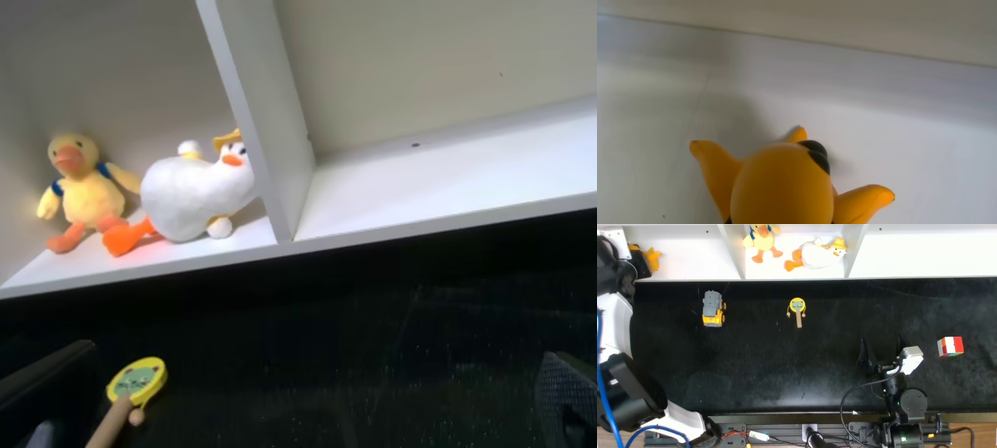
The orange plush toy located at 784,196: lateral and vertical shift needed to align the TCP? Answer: 7 millimeters to the right and 26 millimeters up
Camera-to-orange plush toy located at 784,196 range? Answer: about 70 millimeters
